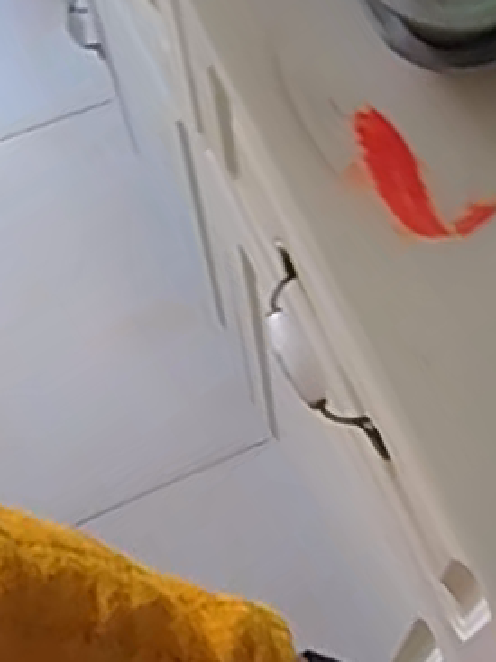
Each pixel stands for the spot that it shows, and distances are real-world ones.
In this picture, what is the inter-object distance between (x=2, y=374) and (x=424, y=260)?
96.5 centimetres

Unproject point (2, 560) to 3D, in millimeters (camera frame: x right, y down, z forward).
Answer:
(-73, 68, 324)

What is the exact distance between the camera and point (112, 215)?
1478 millimetres

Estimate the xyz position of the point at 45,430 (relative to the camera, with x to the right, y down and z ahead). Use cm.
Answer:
(-27.0, 13.1, 142.7)

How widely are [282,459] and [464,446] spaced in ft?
2.274

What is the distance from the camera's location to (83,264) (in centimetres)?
148.8

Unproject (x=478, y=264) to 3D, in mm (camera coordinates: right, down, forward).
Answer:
(145, -42, 631)

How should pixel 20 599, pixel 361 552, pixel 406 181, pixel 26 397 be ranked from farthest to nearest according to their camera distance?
1. pixel 26 397
2. pixel 361 552
3. pixel 406 181
4. pixel 20 599

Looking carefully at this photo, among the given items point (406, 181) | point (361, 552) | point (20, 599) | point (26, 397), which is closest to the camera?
point (20, 599)

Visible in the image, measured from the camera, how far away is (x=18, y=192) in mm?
1569

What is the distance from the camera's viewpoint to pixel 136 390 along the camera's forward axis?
141.0cm

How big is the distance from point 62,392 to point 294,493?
1.168 ft

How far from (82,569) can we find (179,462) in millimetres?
1038

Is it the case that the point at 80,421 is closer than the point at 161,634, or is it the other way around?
the point at 161,634

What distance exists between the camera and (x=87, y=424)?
1418mm

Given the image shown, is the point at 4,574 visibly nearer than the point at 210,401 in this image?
Yes

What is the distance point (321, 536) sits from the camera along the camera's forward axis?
1.314 metres

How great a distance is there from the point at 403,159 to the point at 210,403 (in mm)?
927

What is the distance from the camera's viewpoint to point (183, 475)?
1.369 m

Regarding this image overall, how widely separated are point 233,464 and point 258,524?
82mm

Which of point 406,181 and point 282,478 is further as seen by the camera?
point 282,478

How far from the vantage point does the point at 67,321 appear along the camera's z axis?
4.830 ft

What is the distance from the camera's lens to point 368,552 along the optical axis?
1291mm
